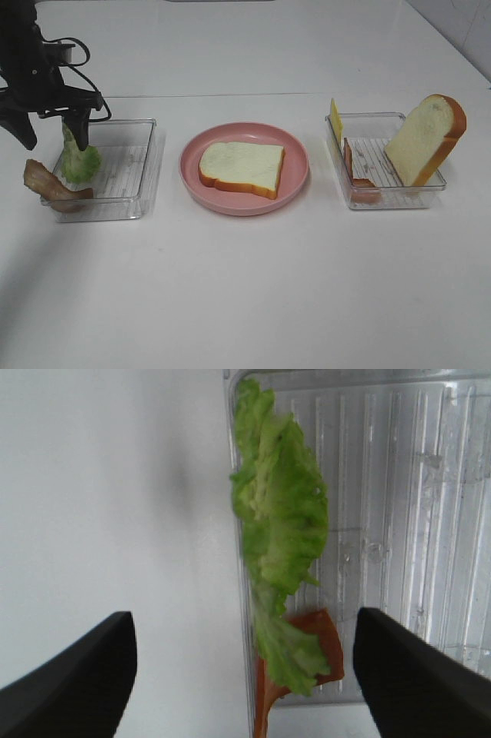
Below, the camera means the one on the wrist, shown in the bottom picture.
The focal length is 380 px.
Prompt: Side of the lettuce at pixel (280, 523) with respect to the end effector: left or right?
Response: Right

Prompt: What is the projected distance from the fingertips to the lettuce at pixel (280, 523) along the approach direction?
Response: Roughly 64 mm

